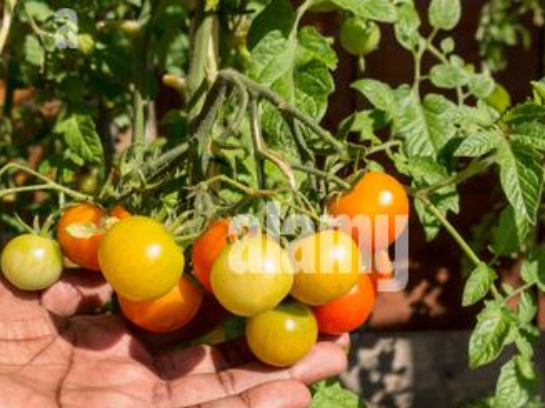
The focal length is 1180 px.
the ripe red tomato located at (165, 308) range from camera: 43.4 cm.
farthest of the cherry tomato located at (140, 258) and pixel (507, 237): Pixel (507, 237).
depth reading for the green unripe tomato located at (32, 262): 45.0 cm.
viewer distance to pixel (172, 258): 41.0 cm.
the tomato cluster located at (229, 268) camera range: 39.9 cm.
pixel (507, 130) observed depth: 43.2 cm.
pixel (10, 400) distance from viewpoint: 41.9 cm.
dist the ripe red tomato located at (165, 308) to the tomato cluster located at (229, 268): 4.6 cm.
